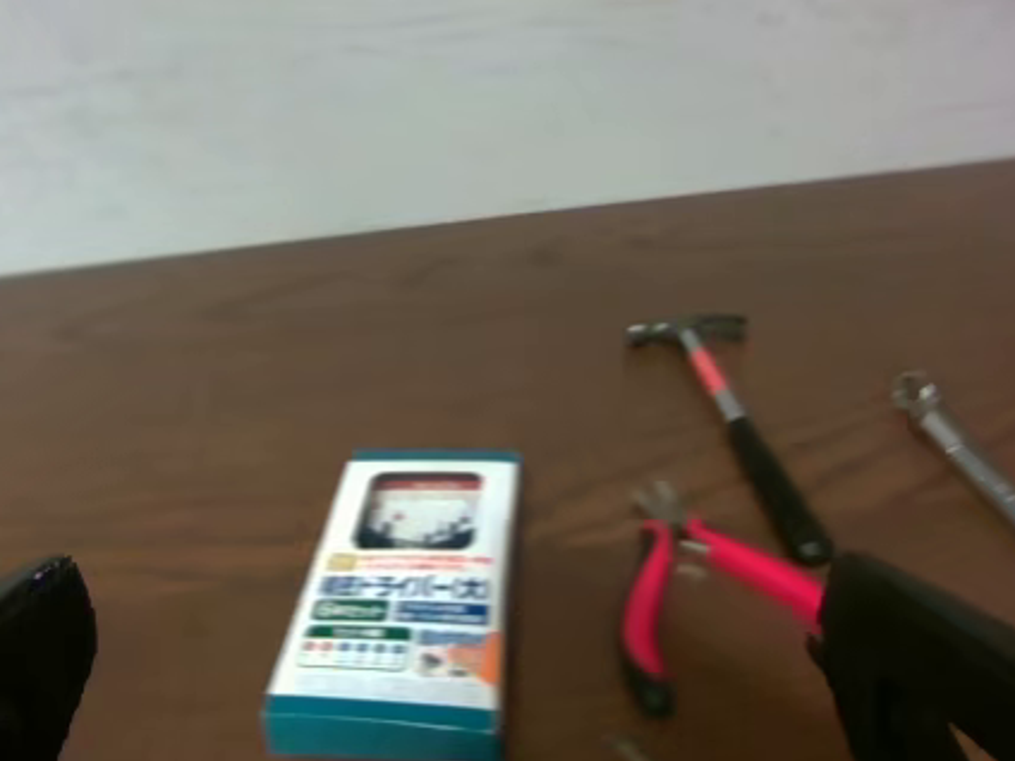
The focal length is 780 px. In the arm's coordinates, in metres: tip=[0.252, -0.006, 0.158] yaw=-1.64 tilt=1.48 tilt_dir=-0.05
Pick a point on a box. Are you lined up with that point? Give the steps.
Box: pixel (386, 692)
Going straight down, the gripper lands: below the image
Gap right in the image ≈ -0.040 m
Gap up in the image ≈ 0.094 m
Image right, in the arm's axes = (cos(yaw), sin(yaw)) = (cos(-1.64), sin(-1.64)) = (-0.069, -0.998)
Image up, in the arm's axes = (-sin(yaw), cos(yaw)) = (0.998, -0.069)
Move = gap right × image right + gap up × image up = -0.040 × (-0.069, -0.998) + 0.094 × (0.998, -0.069) = (0.097, 0.033) m
Target = tip + move = (0.252, -0.006) + (0.097, 0.033) = (0.349, 0.027) m
Length of the move = √(0.097² + 0.033²) = 0.102 m
Lined up (within 0.02 m)? 0.102 ≥ 0.02, so no
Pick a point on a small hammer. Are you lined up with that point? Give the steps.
Small hammer: pixel (712, 326)
Going straight down, the gripper lands: below the image
Gap right in the image ≈ 0.131 m
Gap up in the image ≈ 0.325 m
Image right, in the arm's axes = (cos(yaw), sin(yaw)) = (cos(-1.64), sin(-1.64)) = (-0.069, -0.998)
Image up, in the arm's axes = (-sin(yaw), cos(yaw)) = (0.998, -0.069)
Move = gap right × image right + gap up × image up = 0.131 × (-0.069, -0.998) + 0.325 × (0.998, -0.069) = (0.315, -0.153) m
Target = tip + move = (0.252, -0.006) + (0.315, -0.153) = (0.567, -0.159) m
Length of the move = √(0.315² + (-0.153)²) = 0.350 m
Lined up (within 0.02 m)? 0.350 ≥ 0.02, so no
